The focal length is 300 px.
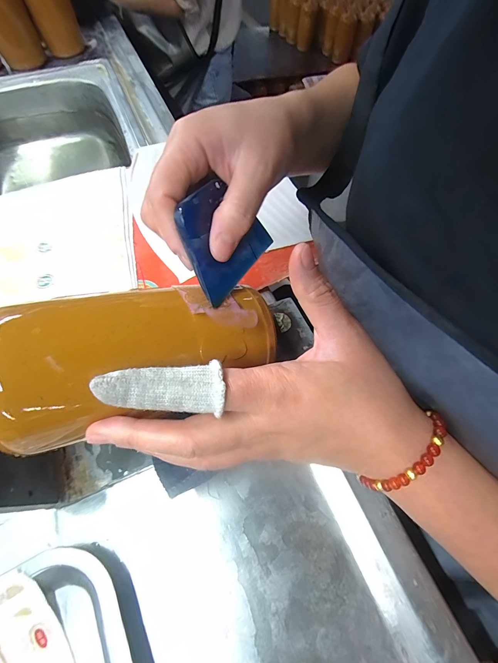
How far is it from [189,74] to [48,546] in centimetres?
107.7

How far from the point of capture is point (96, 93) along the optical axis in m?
0.579

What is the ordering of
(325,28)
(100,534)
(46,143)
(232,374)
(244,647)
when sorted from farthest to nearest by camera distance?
1. (325,28)
2. (46,143)
3. (100,534)
4. (244,647)
5. (232,374)

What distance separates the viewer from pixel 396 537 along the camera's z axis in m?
0.225

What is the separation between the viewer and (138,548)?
22.8 centimetres

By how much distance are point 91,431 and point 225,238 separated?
0.415 feet

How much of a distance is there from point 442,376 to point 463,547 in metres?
0.099

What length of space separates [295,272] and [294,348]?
0.133 m

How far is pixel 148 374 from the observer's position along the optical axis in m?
0.140

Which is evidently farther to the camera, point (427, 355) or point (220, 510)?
point (220, 510)

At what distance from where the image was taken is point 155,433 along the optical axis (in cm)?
15.1

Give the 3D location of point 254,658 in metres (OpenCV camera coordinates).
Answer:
(0.003, 0.213, 0.197)

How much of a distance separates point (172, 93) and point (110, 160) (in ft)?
1.403

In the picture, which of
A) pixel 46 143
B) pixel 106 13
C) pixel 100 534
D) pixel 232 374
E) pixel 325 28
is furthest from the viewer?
pixel 325 28

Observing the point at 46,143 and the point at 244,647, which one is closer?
the point at 244,647

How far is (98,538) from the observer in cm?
23.1

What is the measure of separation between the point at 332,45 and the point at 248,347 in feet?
6.924

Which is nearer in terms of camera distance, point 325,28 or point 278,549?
point 278,549

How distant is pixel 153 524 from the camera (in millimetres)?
234

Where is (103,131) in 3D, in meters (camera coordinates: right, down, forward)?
(-0.289, -0.399, 0.604)

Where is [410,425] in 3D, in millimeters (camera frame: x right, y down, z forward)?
(85, 50, 159)

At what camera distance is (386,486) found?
0.172 meters

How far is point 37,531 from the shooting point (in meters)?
0.233
